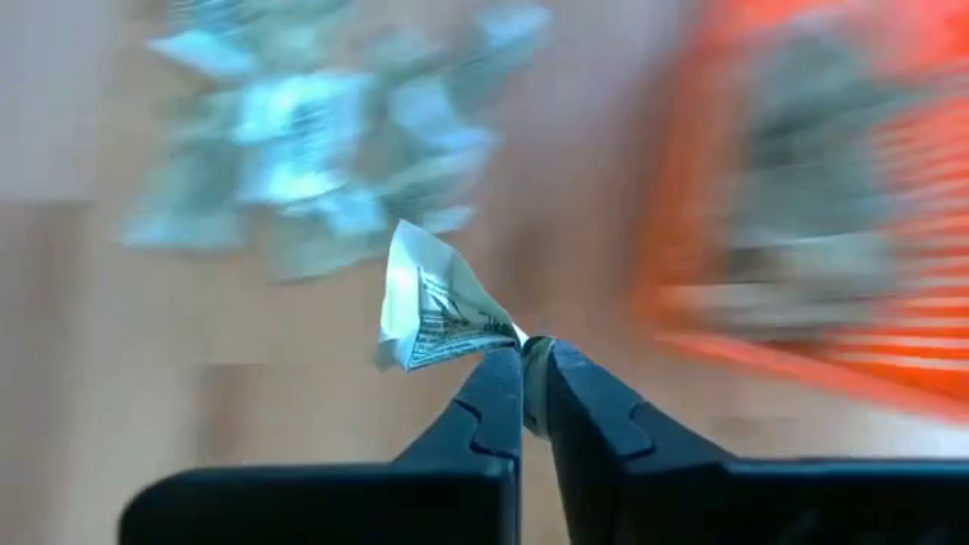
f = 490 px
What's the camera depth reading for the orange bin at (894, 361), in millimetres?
The camera is 175 mm from the orange bin at (894, 361).

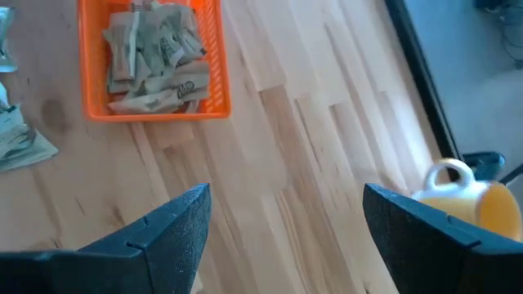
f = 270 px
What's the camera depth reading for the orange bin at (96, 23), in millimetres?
The camera is 232 mm from the orange bin at (96, 23).

